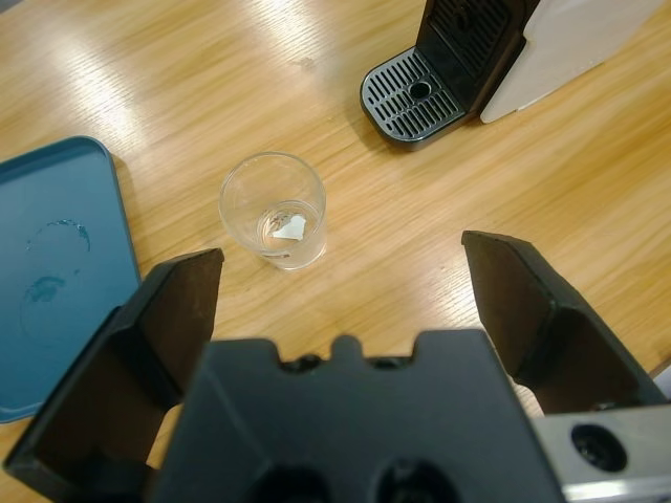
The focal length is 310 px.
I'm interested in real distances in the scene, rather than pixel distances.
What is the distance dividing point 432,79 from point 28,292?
0.42m

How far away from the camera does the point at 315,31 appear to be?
325 mm

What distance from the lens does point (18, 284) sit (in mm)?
279

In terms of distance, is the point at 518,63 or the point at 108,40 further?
the point at 108,40

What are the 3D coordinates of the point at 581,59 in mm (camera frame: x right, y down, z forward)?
(215, -191, 273)

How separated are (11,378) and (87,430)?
0.32 m

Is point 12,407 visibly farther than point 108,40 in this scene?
No

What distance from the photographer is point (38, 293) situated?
27.7cm

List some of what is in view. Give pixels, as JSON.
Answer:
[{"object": "glass", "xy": [274, 210]}]

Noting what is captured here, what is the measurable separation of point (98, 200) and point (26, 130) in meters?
0.12

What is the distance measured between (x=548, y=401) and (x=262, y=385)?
0.248 ft

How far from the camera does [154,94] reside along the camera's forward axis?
0.31 m

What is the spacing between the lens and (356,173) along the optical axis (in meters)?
0.30

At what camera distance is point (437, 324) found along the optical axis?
0.28m

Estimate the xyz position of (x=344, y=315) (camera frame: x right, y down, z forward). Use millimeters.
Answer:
(2, 40, 278)

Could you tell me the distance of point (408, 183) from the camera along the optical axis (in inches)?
11.72

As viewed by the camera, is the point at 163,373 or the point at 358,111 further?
the point at 358,111

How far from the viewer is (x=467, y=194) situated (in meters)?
0.30
